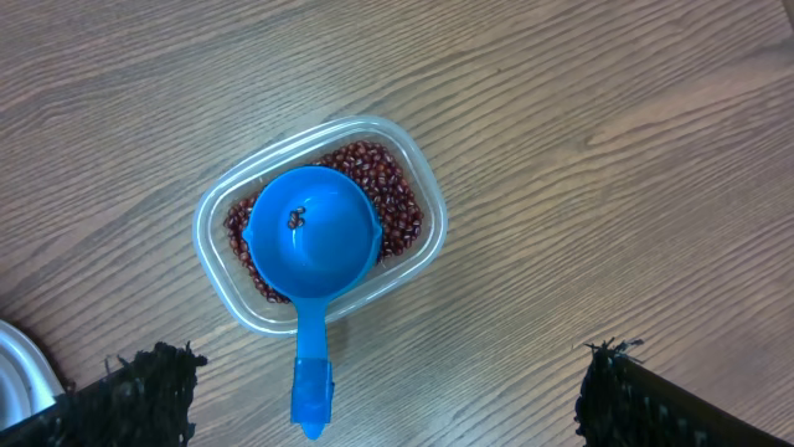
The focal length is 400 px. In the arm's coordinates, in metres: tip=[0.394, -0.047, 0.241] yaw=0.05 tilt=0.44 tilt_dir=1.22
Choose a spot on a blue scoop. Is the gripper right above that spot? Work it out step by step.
Blue scoop: at (313, 258)
Spot straight below the gripper: (346, 265)
Offset right in the image ≈ -0.023 m
Offset up in the image ≈ 0.002 m
Image right, in the arm's axes = (cos(yaw), sin(yaw)) = (cos(0.05), sin(0.05)) = (0.999, 0.050)
Image up, in the arm's axes = (-sin(yaw), cos(yaw)) = (-0.050, 0.999)
Move = offset right * image right + offset up * image up = -0.023 * (0.999, 0.050) + 0.002 * (-0.050, 0.999) = (-0.023, 0.001) m
Target = tip + move = (0.394, -0.047) + (-0.023, 0.001) = (0.371, -0.046) m
Distance to move = sqrt((-0.023)^2 + 0.001^2) = 0.023 m
Lined up (within 0.02 m)? 0.023 >= 0.02, so no
